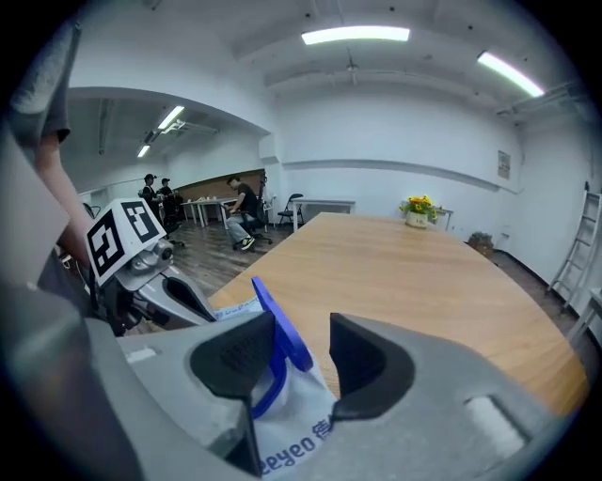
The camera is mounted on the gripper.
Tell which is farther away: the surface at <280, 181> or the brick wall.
There isn't a brick wall in this view.
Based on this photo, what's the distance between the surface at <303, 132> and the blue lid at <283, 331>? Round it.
In the real scene, the surface at <303, 132> and the blue lid at <283, 331> are separated by 11 ft, point to point.
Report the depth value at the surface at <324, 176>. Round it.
In camera coordinates, the surface at <324, 176> has a depth of 9 ft.
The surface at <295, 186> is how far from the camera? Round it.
The surface at <295, 186> is at a depth of 10 ft.
